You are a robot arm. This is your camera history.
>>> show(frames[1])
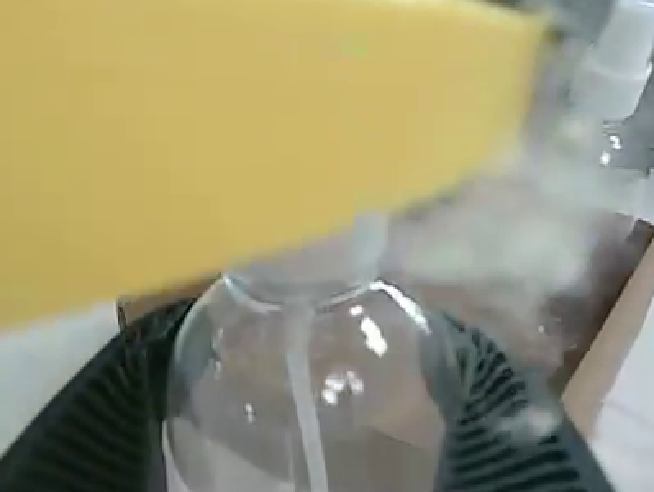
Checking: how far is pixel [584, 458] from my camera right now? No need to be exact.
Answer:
9cm.
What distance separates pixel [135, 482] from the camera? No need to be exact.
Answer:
9cm.
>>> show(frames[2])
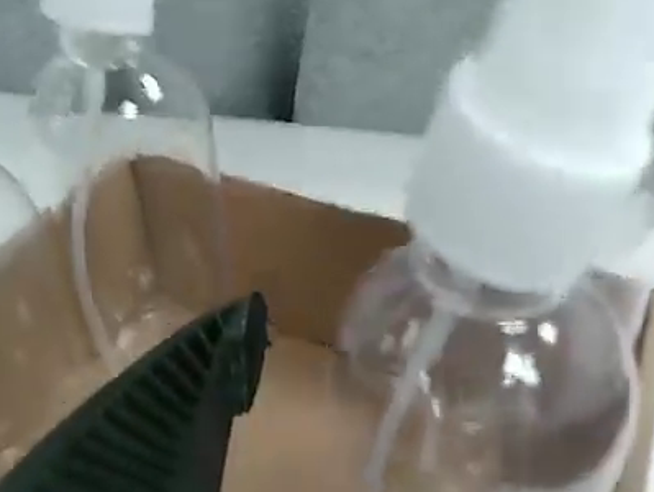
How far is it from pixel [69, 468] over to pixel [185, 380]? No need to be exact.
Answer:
2cm.
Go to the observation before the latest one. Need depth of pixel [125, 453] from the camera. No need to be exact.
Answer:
9cm.
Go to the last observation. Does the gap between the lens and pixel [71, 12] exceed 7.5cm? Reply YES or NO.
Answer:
YES.
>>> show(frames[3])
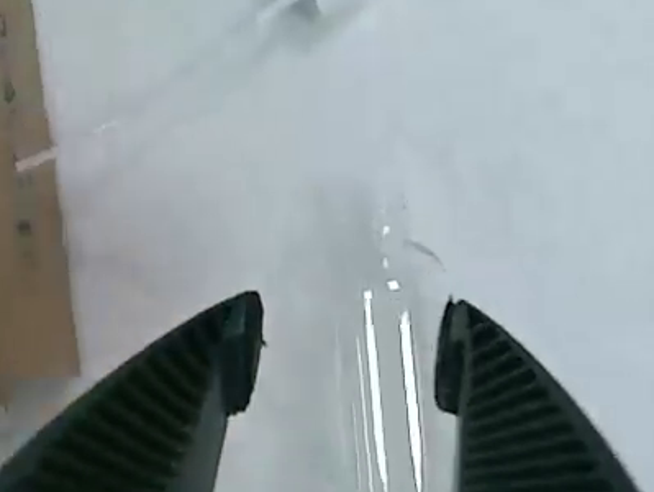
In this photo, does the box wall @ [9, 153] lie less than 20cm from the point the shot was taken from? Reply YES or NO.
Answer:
NO.
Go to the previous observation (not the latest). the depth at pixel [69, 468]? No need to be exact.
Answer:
9cm.
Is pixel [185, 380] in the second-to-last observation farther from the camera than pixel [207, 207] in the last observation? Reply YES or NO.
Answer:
NO.
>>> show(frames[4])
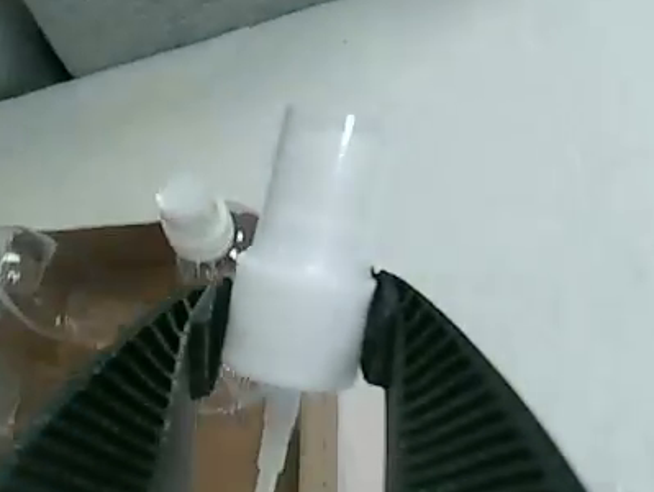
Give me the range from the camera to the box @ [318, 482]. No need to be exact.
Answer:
33cm.
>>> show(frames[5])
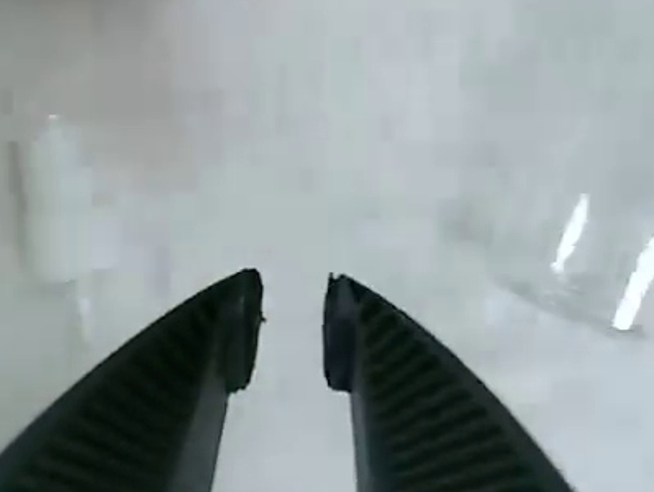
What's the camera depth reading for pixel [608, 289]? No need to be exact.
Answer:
19cm.
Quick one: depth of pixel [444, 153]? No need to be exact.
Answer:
19cm.
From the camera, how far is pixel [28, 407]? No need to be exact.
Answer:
21cm.
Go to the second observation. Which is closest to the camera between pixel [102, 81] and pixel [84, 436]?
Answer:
Pixel [84, 436].
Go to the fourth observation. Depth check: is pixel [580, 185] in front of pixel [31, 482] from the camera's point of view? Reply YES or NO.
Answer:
NO.
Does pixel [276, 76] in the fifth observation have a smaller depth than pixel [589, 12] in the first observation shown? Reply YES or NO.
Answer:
YES.
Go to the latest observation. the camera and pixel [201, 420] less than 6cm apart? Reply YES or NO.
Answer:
NO.
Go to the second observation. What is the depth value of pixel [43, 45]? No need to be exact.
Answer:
44cm.
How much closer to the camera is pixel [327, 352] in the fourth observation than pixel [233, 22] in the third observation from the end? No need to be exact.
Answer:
12cm.
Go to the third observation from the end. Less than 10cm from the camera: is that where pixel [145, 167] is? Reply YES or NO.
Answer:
NO.
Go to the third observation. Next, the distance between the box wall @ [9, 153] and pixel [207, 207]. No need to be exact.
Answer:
7cm.
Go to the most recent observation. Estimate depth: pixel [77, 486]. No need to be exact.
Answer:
9cm.
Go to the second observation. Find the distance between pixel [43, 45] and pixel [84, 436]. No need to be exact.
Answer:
40cm.
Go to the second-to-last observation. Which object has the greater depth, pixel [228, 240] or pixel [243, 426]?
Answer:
Pixel [243, 426].
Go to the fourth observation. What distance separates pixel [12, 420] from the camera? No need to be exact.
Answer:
34cm.
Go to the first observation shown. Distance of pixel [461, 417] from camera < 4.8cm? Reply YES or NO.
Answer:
NO.
